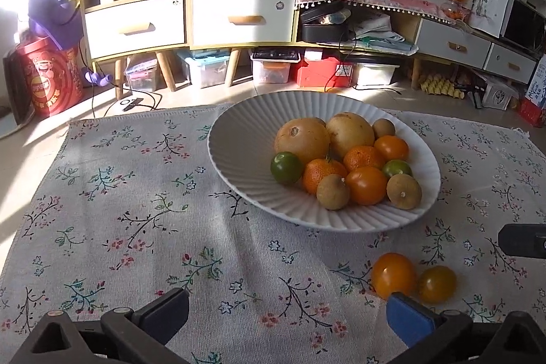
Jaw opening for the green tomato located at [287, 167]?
2.4 centimeters.
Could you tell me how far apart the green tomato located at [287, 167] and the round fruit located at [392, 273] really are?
11.1 centimeters.
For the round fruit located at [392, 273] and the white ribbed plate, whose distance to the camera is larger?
The white ribbed plate.
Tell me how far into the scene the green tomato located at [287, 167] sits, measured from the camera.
23.5 centimeters.
